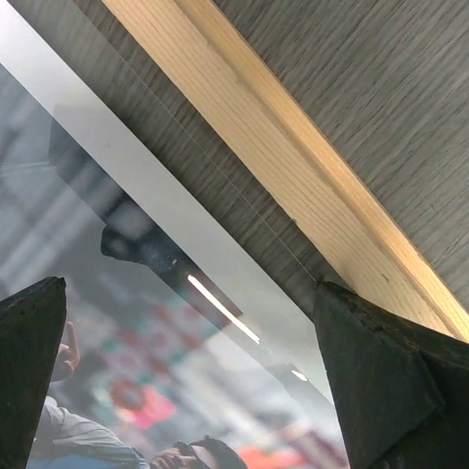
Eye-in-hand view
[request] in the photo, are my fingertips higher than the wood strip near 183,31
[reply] no
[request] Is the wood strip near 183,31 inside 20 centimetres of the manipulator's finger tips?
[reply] yes
